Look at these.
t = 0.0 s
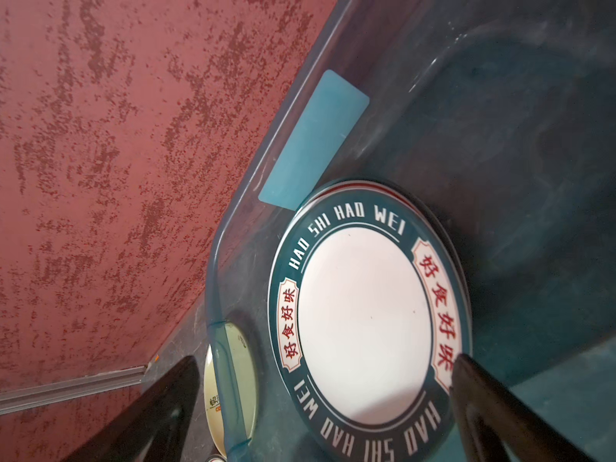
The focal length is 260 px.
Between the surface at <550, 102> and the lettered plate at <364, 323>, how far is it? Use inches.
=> 6.9 inches.
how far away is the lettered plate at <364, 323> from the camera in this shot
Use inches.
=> 7.5 inches.
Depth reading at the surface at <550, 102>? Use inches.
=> 5.7 inches.
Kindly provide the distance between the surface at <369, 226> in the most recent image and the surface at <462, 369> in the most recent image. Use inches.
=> 4.7 inches.
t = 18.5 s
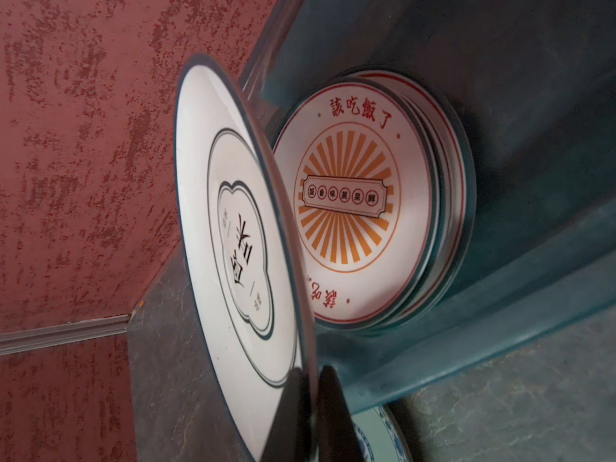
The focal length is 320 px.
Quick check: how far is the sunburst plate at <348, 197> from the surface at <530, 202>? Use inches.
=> 4.7 inches.
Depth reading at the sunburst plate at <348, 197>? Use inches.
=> 9.8 inches.
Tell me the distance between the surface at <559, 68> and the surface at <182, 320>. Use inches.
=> 23.4 inches.
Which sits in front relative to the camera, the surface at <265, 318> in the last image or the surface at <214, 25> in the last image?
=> The surface at <265, 318> in the last image.
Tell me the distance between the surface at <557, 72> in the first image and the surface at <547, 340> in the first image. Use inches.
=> 5.7 inches.
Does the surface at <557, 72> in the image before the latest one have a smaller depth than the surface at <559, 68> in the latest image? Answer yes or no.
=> Yes.
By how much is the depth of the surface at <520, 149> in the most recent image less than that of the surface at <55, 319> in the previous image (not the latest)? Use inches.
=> 10.7 inches.
